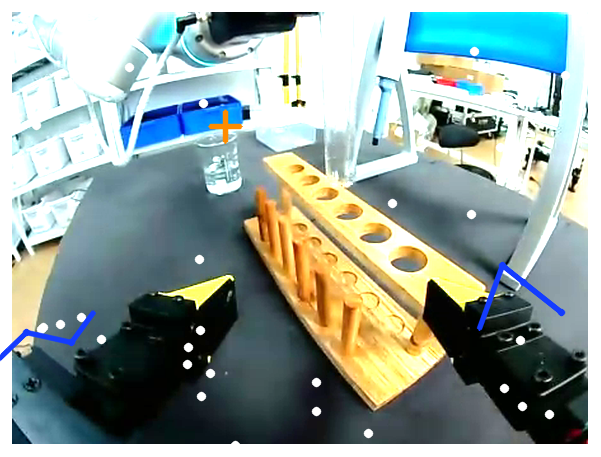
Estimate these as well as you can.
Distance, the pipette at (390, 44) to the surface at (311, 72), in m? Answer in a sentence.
Measured point to point, the pipette at (390, 44) and the surface at (311, 72) are 2.317 m apart.
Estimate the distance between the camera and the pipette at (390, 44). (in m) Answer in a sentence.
The pipette at (390, 44) has a depth from the camera of 0.251 m.
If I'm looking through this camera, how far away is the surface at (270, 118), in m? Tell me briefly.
The scene depth at the surface at (270, 118) is 0.530 m.
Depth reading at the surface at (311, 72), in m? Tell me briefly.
The scene depth at the surface at (311, 72) is 2.212 m.
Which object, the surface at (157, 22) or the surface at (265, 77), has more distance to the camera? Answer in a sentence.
Of the surface at (157, 22) and the surface at (265, 77), the more distant from the viewpoint is the surface at (265, 77).
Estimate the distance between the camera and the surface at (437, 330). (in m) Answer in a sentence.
The camera is separated from the surface at (437, 330) by 0.091 m.
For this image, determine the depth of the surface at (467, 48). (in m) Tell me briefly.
The depth of the surface at (467, 48) is 0.193 m.
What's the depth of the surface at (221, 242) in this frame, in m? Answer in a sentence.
The surface at (221, 242) has a depth from the camera of 0.306 m.
